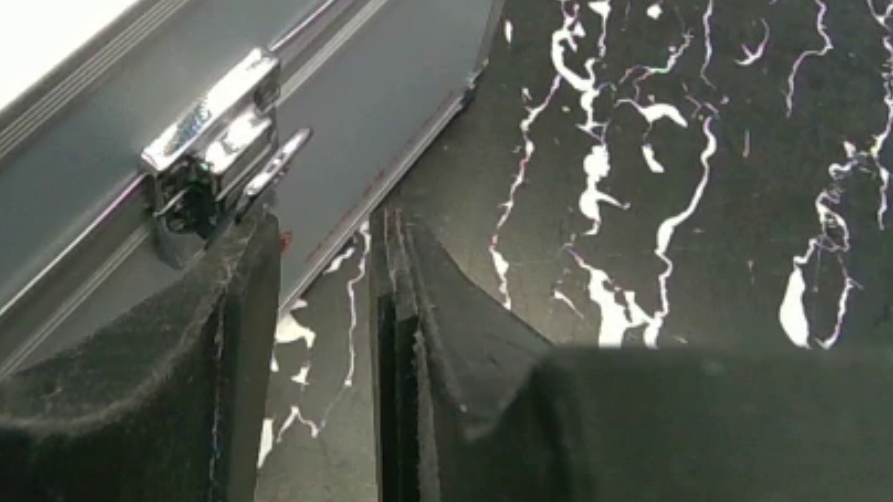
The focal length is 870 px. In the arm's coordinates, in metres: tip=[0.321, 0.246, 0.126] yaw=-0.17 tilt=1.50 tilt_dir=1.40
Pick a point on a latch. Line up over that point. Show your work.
Latch: pixel (211, 160)
Where the gripper would land: (318, 419)
Error right in the picture: about -0.018 m
Error up in the picture: about 0.003 m
Picture right, in the arm's axes = (cos(yaw), sin(yaw)) = (cos(-0.17), sin(-0.17)) = (0.986, -0.169)
Picture up, in the arm's axes = (-sin(yaw), cos(yaw)) = (0.169, 0.986)
Move = error right * picture right + error up * picture up = -0.018 * (0.986, -0.169) + 0.003 * (0.169, 0.986) = (-0.017, 0.006) m
Target = tip + move = (0.321, 0.246) + (-0.017, 0.006) = (0.304, 0.252) m
Length of the move = sqrt((-0.017)^2 + 0.006^2) = 0.018 m
Lined up before moving (within 0.02 m)? 0.018 < 0.02, so yes
